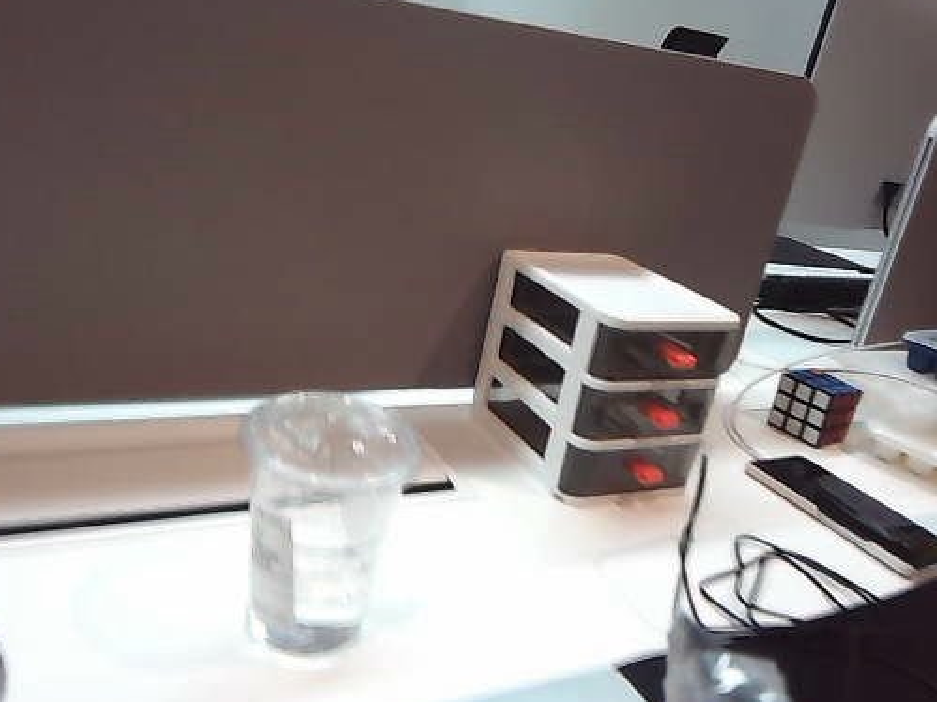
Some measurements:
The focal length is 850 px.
**Question:** What is the distance between the cup at (325, 515) and the phone at (853, 511), measured point to point? I need it in metres.
**Answer:** 0.508

**Question:** Teleop here, how wide is the cup so I can set the jaws? I need it in metres.
**Answer:** 0.071

**Question:** What is the length of the cup at its widest or tallest, whichever is longer? I need it in metres.
**Answer:** 0.138

